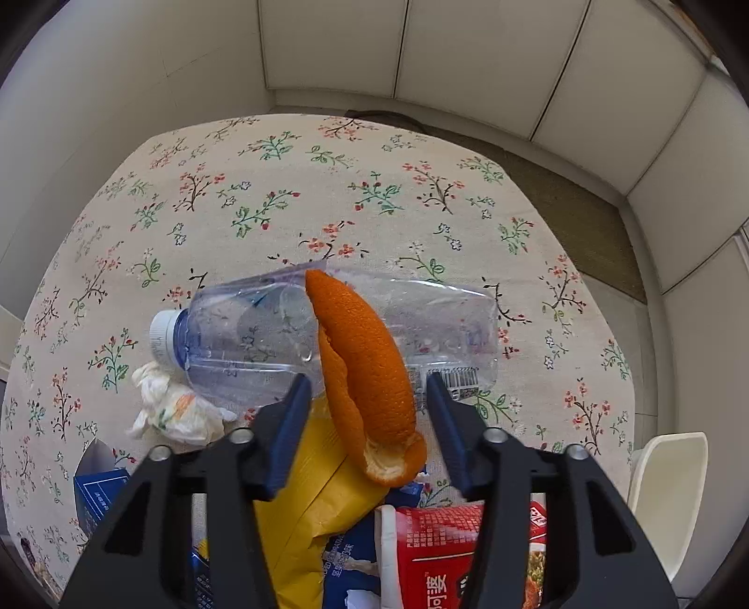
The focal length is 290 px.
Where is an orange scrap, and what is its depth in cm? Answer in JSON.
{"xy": [368, 388], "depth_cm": 10.3}
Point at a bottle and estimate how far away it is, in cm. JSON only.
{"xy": [245, 337], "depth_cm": 12.1}
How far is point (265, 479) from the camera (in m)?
0.062
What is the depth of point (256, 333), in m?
0.121
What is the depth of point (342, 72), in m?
0.580
